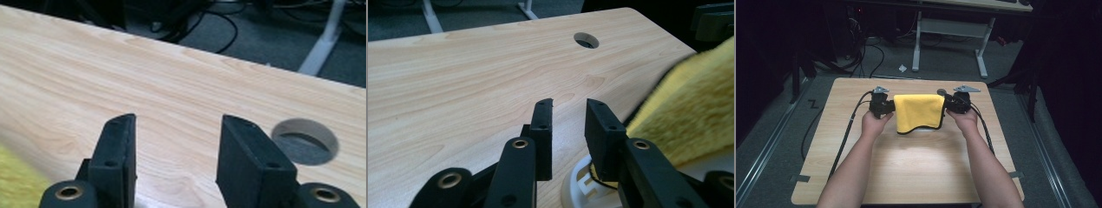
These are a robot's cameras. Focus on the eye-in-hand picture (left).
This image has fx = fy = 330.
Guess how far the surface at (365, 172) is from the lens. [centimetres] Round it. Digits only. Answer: 24
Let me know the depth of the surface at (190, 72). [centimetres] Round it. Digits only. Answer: 34
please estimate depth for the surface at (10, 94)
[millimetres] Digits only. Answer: 324
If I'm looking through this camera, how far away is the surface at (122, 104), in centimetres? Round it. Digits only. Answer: 30
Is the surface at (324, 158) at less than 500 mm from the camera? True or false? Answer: True.
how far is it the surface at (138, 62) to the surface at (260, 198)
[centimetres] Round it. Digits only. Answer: 30
